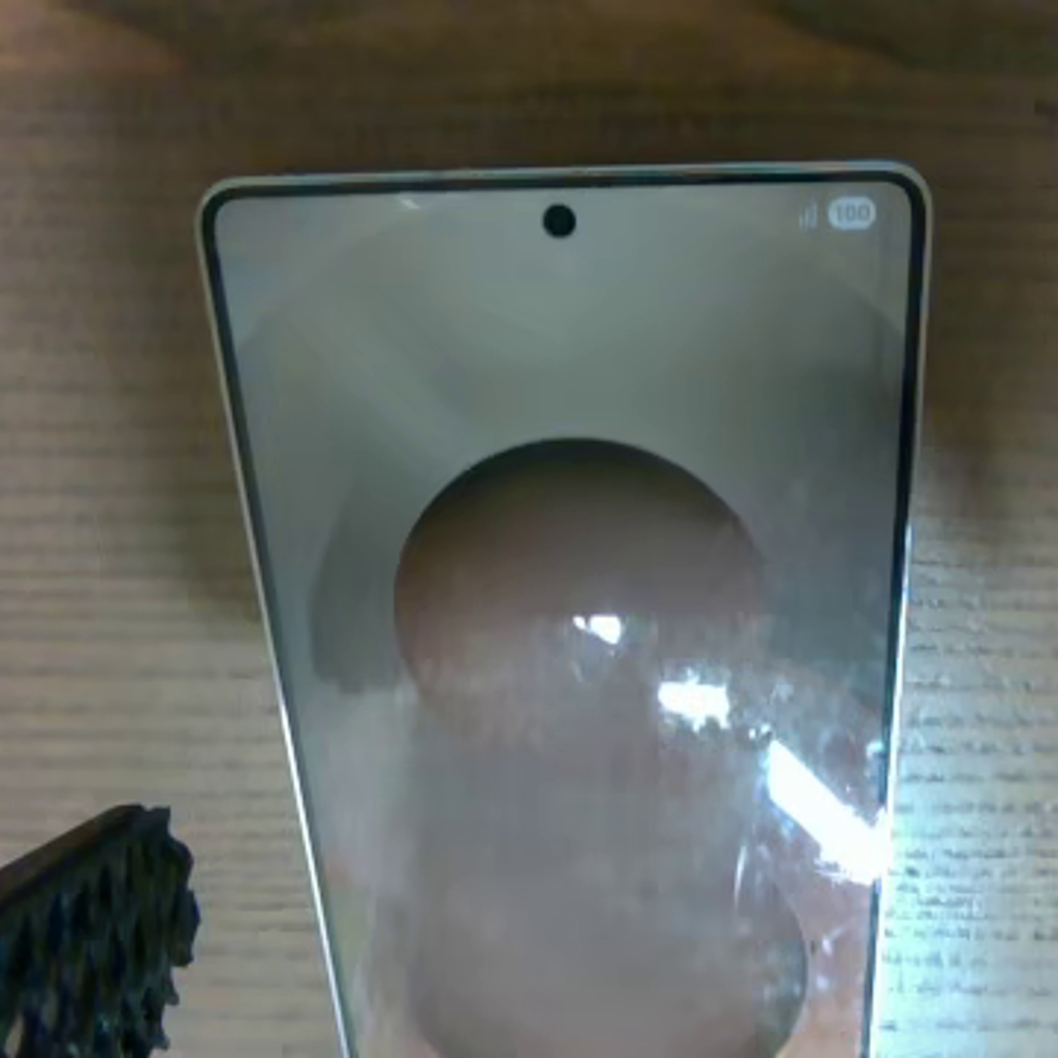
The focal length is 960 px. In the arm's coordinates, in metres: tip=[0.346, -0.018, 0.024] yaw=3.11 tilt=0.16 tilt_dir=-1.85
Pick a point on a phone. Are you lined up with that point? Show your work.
Phone: at (571, 365)
Where the gripper would land: (650, 734)
Error right in the image: about -0.008 m
Error up in the image: about 0.046 m
Image right, in the arm's axes = (cos(yaw), sin(yaw)) = (cos(3.11), sin(3.11)) = (-1.000, 0.032)
Image up, in the arm's axes = (-sin(yaw), cos(yaw)) = (-0.032, -1.000)
Move = error right * image right + error up * image up = -0.008 * (-1.000, 0.032) + 0.046 * (-0.032, -1.000) = (0.007, -0.046) m
New position = tip + move = (0.346, -0.018) + (0.007, -0.046) = (0.353, -0.064) m
Length of the move = sqrt(0.007^2 + (-0.046)^2) = 0.047 m
Lined up (within 0.02 m)? 0.047 >= 0.02, so no
